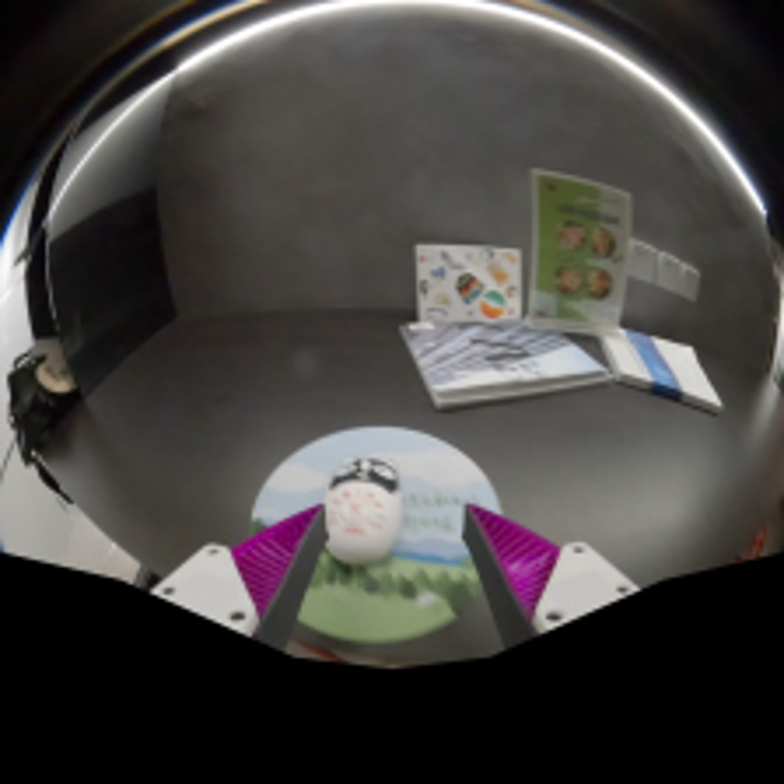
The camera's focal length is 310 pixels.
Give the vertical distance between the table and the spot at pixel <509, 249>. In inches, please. 5.9 inches
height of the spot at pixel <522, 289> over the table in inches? 2.6 inches
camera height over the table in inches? 9.1 inches
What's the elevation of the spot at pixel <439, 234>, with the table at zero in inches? 6.6 inches
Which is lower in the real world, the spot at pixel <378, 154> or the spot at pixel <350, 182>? the spot at pixel <350, 182>
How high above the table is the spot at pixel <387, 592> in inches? 0.0 inches
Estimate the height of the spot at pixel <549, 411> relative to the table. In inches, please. 0.0 inches
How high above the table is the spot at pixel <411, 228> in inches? 7.1 inches
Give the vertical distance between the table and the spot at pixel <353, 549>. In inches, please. 1.1 inches
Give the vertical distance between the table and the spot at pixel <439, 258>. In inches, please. 4.9 inches
